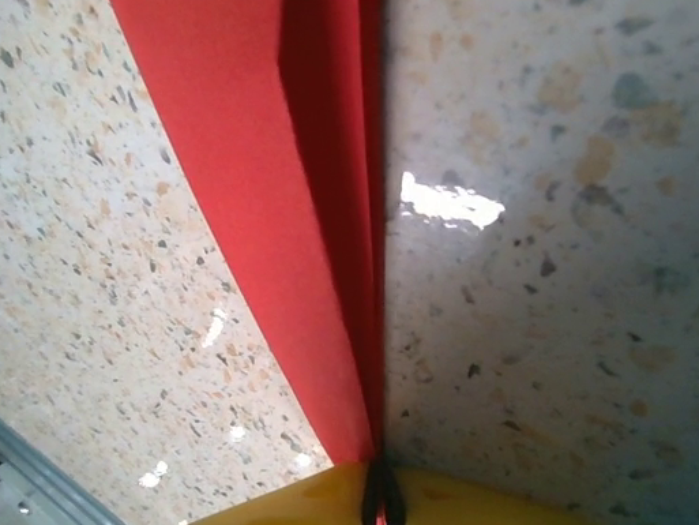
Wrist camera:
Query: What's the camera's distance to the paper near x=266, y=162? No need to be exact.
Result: Somewhere near 7 cm.
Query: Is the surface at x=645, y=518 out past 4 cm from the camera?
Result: Yes
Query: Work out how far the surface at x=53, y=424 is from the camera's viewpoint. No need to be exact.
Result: Roughly 21 cm.
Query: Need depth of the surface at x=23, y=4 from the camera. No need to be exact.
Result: 9 cm.
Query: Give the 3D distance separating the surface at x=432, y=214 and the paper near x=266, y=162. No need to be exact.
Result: Around 2 cm.
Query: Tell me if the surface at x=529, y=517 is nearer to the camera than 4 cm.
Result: No
